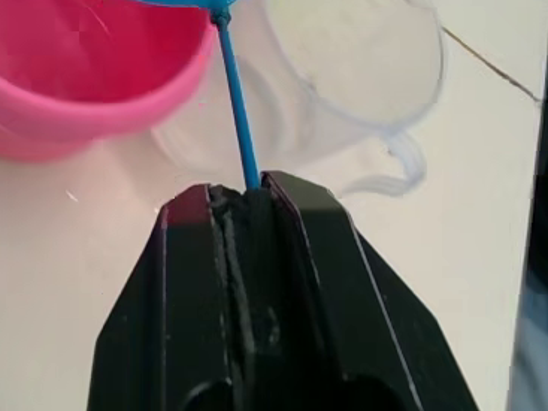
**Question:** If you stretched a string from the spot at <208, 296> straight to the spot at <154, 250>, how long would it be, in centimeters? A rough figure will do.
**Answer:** 1cm

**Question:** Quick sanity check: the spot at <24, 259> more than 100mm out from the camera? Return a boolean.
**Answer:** True

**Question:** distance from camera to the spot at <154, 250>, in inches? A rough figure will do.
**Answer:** 3in

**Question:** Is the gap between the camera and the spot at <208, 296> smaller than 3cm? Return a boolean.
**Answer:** False

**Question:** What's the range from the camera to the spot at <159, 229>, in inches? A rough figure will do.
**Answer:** 3in

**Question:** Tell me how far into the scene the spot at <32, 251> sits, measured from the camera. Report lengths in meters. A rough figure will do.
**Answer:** 0.23m

